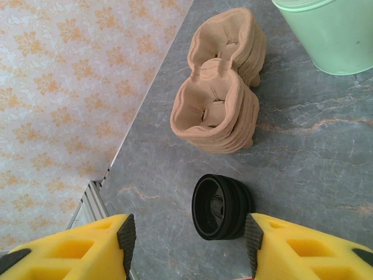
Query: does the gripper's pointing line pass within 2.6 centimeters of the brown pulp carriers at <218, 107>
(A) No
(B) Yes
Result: A
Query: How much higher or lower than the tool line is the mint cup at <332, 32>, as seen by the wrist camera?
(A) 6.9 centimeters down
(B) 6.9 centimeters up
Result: B
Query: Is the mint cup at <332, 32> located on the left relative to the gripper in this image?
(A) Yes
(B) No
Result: B
